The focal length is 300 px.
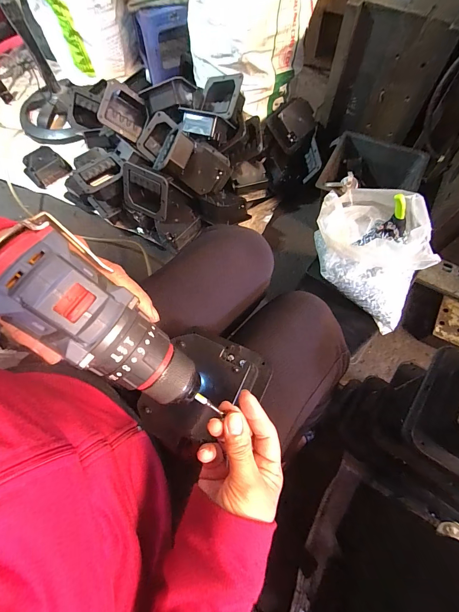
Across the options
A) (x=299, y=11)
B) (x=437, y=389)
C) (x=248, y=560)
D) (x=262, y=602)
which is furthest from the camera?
(x=299, y=11)

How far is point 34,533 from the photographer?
0.549 feet

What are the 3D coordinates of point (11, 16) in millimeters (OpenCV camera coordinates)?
(-741, -981, 1008)

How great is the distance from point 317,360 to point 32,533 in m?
0.324

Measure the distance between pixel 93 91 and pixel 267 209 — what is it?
2.665 ft

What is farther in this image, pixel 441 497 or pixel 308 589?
pixel 308 589

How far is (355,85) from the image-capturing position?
0.915 metres

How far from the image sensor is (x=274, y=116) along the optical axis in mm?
997

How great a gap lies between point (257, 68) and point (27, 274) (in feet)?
3.612

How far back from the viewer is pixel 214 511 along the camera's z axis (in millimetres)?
232

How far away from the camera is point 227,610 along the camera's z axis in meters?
0.207

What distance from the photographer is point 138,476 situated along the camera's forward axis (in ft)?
1.013

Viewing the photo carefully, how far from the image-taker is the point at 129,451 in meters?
0.312

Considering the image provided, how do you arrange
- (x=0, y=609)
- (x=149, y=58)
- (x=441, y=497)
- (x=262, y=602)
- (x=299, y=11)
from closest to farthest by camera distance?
(x=0, y=609), (x=441, y=497), (x=262, y=602), (x=299, y=11), (x=149, y=58)

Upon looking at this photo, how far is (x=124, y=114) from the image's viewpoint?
948 millimetres

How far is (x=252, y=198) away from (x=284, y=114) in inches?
11.49

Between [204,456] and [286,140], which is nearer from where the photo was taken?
[204,456]

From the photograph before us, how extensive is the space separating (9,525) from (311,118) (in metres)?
1.176

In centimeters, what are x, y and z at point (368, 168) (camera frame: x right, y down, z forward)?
(43.0, -42.4, 91.7)

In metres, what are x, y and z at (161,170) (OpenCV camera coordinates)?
(-0.194, -0.389, 0.850)

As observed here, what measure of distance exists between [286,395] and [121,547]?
0.227 m

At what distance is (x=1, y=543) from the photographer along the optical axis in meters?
0.158

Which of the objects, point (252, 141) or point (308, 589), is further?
point (252, 141)
